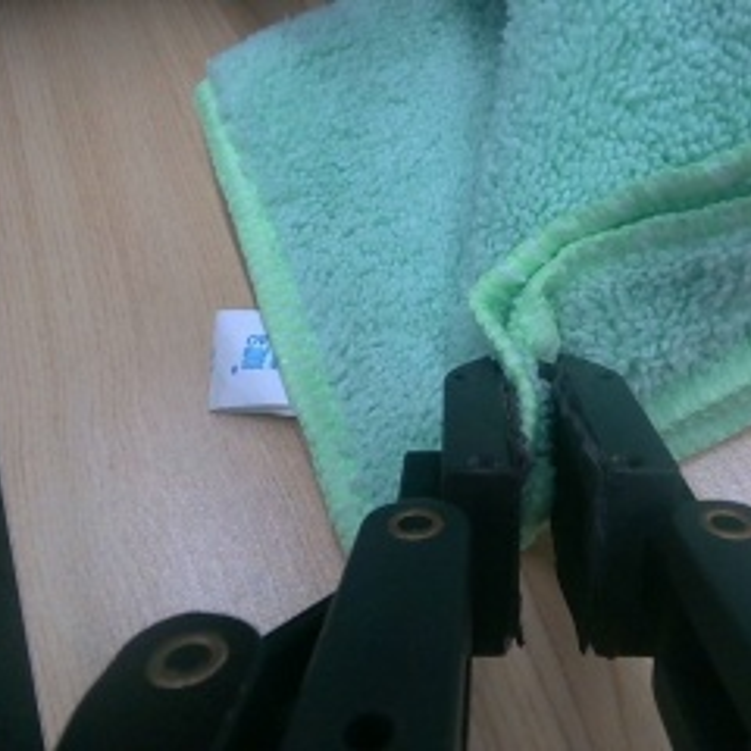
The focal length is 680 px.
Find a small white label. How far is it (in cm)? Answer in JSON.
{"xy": [245, 373], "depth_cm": 13.3}
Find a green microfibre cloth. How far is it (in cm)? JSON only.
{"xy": [618, 183], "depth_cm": 9.3}
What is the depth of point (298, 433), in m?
0.131
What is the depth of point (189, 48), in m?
0.180
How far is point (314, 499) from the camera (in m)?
0.125
